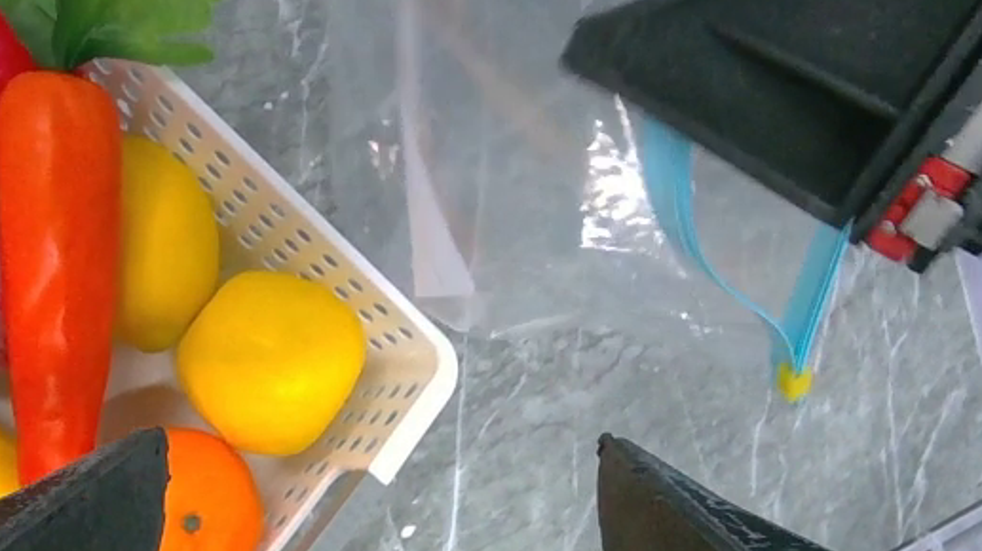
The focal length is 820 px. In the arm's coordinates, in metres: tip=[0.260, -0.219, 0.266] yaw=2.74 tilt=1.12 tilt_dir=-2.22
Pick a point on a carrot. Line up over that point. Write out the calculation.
Carrot: pixel (56, 118)
Going straight down, the gripper lands at: (149, 473)
Gap right in the picture ≈ -0.055 m
Gap up in the picture ≈ 0.115 m
Picture right, in the arm's axes = (cos(yaw), sin(yaw)) = (cos(2.74), sin(2.74)) = (-0.920, 0.391)
Picture up, in the arm's axes = (-sin(yaw), cos(yaw)) = (-0.391, -0.920)
Move = gap right * picture right + gap up * picture up = -0.055 * (-0.920, 0.391) + 0.115 * (-0.391, -0.920) = (0.006, -0.127) m
Goal = tip + move = (0.260, -0.219) + (0.006, -0.127) = (0.266, -0.346) m
Length of the move = sqrt(0.006^2 + (-0.127)^2) = 0.127 m
Already lined up (within 0.02 m)? 0.127 >= 0.02, so no
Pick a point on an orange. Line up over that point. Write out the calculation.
Orange: pixel (211, 494)
Going straight down, the gripper lands at: (149, 473)
Gap right in the picture ≈ 0.013 m
Gap up in the picture ≈ -0.010 m
Picture right, in the arm's axes = (cos(yaw), sin(yaw)) = (cos(2.74), sin(2.74)) = (-0.920, 0.391)
Picture up, in the arm's axes = (-sin(yaw), cos(yaw)) = (-0.391, -0.920)
Move = gap right * picture right + gap up * picture up = 0.013 * (-0.920, 0.391) + (-0.010) * (-0.391, -0.920) = (-0.008, 0.014) m
Goal = tip + move = (0.260, -0.219) + (-0.008, 0.014) = (0.252, -0.205) m
Length of the move = sqrt((-0.008)^2 + 0.014^2) = 0.016 m
Already lined up (within 0.02 m)? 0.016 < 0.02, so yes
